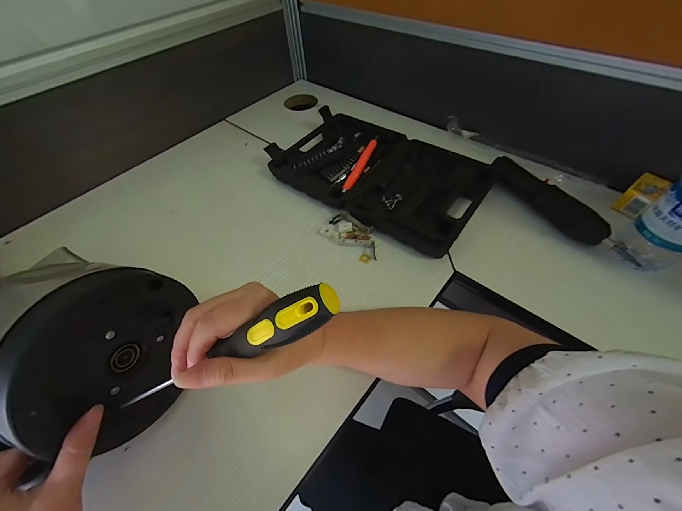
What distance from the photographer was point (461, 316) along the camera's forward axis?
0.307 meters

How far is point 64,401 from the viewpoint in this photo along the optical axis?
0.210m

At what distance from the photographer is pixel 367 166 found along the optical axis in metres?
0.503

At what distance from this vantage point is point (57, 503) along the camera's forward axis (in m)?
0.198

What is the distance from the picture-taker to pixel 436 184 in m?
0.478

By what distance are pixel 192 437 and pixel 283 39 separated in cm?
80.2

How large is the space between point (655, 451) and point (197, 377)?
259mm

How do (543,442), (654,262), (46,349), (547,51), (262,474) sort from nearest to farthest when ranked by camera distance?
(46,349)
(543,442)
(262,474)
(654,262)
(547,51)

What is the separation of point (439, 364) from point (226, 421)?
8.93 inches

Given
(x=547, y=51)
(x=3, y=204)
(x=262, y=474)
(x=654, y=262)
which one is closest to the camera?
(x=262, y=474)

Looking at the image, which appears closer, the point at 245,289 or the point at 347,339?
the point at 245,289

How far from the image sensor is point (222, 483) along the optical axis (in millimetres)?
272

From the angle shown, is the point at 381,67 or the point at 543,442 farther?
the point at 381,67

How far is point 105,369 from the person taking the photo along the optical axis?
238 mm

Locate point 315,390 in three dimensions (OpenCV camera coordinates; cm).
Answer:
(-2.8, 14.8, 31.5)

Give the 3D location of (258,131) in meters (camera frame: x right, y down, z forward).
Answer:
(-0.179, -0.269, 0.624)

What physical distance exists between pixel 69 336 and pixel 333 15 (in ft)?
2.472

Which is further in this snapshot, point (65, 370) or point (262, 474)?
point (262, 474)

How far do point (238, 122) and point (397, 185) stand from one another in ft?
1.359

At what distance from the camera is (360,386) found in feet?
1.035

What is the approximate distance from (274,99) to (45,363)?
69.5cm

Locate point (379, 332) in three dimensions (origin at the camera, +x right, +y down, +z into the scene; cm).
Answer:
(3.7, 7.2, 27.1)

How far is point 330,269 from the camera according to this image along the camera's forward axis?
0.399 m
